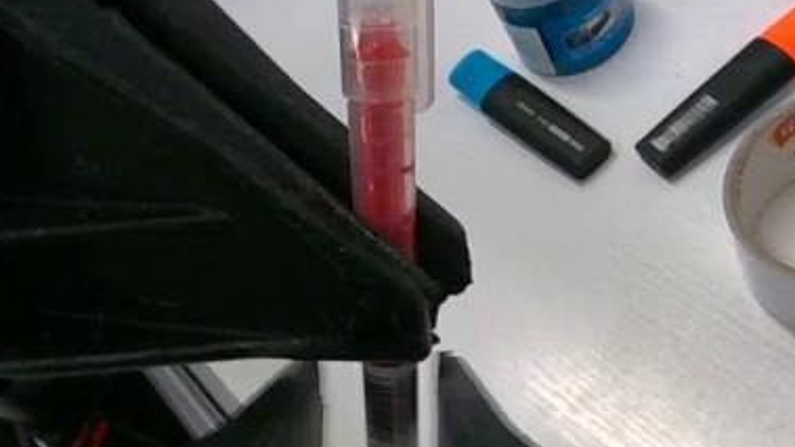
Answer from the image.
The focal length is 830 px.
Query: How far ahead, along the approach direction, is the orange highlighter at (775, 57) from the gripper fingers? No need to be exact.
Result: 22 cm
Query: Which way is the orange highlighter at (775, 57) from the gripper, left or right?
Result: Right
